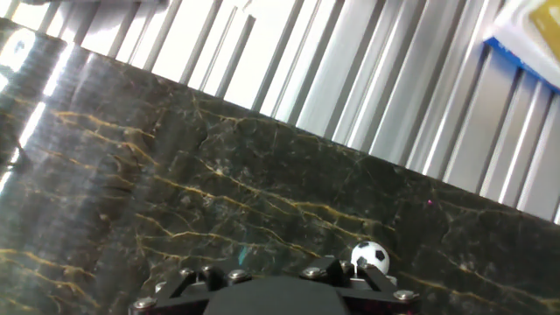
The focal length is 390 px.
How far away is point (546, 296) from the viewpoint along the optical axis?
15.23 inches

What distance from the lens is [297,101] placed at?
0.41m

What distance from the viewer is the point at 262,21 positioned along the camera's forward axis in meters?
0.42

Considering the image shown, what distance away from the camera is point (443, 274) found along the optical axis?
0.39 meters

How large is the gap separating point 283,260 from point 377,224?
10.1 centimetres

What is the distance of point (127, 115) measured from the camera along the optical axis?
16.01 inches

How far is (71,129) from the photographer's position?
0.41 m

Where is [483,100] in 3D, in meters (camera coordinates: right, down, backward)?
(0.207, -0.055, -0.411)

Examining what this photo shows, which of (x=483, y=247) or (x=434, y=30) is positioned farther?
(x=434, y=30)

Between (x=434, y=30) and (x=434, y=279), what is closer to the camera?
(x=434, y=279)

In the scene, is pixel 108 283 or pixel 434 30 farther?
pixel 434 30

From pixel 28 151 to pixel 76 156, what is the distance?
0.05 metres

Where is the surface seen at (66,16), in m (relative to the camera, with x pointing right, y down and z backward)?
(-0.228, -0.145, -0.419)

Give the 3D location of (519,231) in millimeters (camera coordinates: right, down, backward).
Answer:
(235, 77, -394)

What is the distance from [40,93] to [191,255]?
0.23 meters

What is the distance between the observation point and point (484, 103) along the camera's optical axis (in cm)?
41.0

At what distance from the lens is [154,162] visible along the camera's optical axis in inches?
15.81

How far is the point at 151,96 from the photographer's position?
409 mm

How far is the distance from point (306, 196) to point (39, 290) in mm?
278

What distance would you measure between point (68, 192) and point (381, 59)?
346 millimetres

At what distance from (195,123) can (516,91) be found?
334 millimetres
